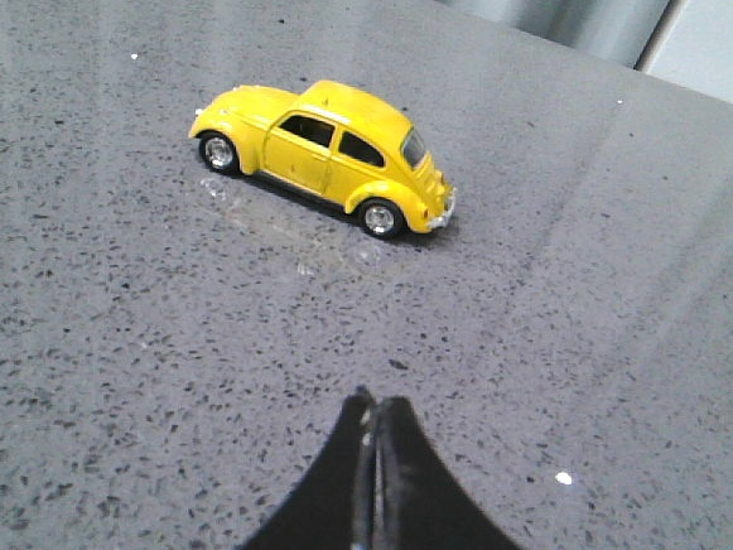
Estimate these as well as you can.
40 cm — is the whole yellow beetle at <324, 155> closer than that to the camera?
Yes
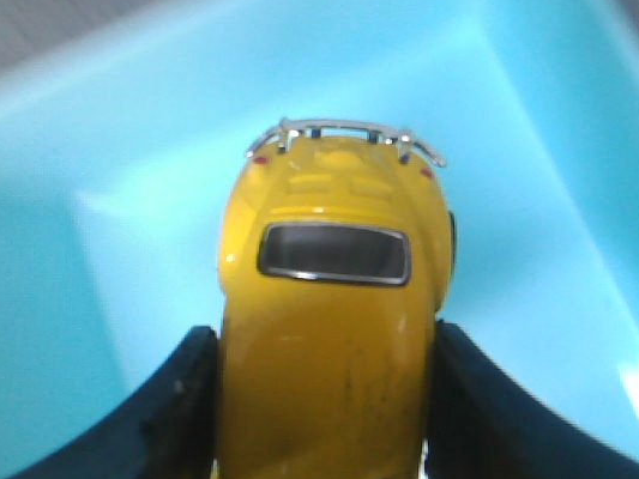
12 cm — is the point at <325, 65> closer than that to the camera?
No
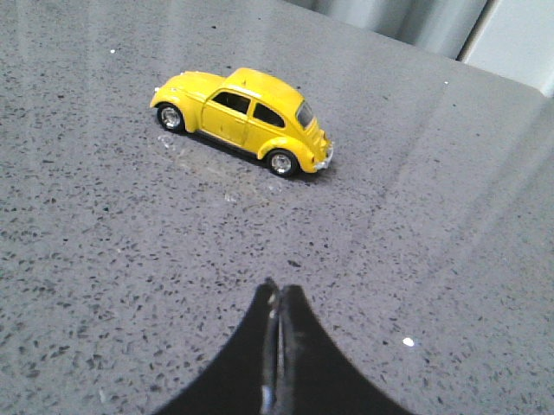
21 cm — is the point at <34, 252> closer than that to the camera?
Yes
